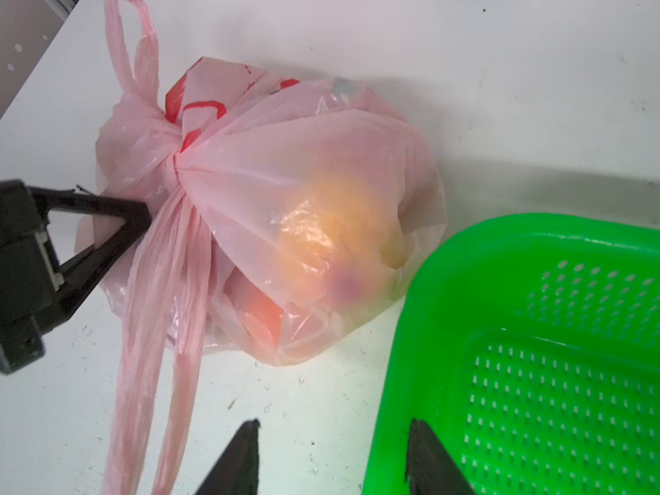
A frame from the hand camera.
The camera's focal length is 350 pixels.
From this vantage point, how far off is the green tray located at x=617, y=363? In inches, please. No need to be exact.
9 in
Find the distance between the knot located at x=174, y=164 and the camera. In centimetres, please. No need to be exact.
21 cm
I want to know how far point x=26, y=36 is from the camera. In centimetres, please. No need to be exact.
51 cm
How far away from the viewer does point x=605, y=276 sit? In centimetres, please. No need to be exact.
17 cm
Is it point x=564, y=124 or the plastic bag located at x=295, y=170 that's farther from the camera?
point x=564, y=124
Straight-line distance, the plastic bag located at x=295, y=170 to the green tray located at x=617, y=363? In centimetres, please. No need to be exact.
23 cm
